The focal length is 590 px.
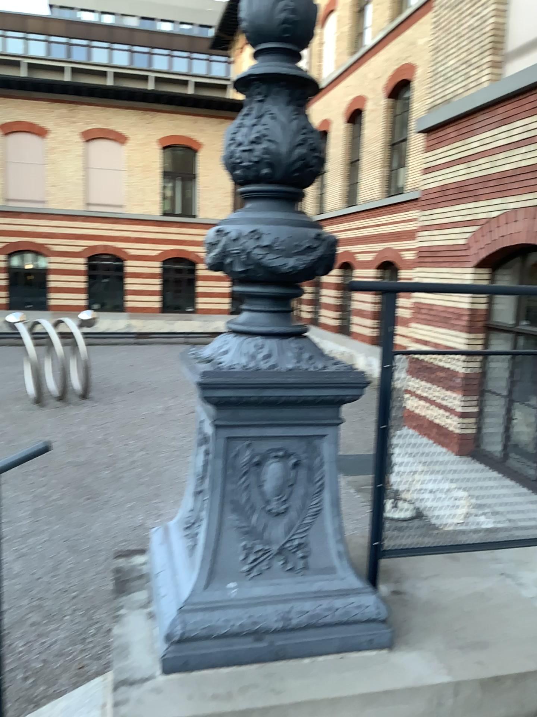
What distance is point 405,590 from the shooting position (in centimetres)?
194

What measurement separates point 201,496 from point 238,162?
92cm

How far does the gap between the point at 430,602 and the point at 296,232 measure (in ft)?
4.04

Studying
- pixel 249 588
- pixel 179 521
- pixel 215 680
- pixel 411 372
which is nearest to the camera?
pixel 215 680

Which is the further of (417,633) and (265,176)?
(417,633)

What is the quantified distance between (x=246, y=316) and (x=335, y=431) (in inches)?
16.4

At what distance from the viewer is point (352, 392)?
5.29ft

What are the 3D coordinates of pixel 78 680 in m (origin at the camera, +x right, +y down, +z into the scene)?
(-0.64, 1.12, 2.01)

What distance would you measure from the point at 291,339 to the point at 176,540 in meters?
0.66

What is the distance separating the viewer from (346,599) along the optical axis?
1.63m

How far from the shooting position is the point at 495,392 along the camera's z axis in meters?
1.97

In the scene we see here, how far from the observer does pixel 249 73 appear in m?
1.61

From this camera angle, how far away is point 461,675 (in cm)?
158

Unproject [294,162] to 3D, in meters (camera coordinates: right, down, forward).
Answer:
(0.07, -0.49, 1.55)

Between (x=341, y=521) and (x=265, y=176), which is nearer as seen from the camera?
(x=265, y=176)

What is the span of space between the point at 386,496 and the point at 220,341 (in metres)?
0.77

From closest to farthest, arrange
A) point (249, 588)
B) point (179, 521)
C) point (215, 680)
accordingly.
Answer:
point (215, 680) < point (249, 588) < point (179, 521)

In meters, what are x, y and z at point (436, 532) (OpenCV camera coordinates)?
(0.57, 0.61, 1.99)

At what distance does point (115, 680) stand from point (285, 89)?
62.7 inches

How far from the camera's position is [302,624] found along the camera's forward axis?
1.58 meters

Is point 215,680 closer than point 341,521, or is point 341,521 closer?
point 215,680

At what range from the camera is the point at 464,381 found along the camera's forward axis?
1929 mm

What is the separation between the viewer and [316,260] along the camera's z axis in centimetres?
162
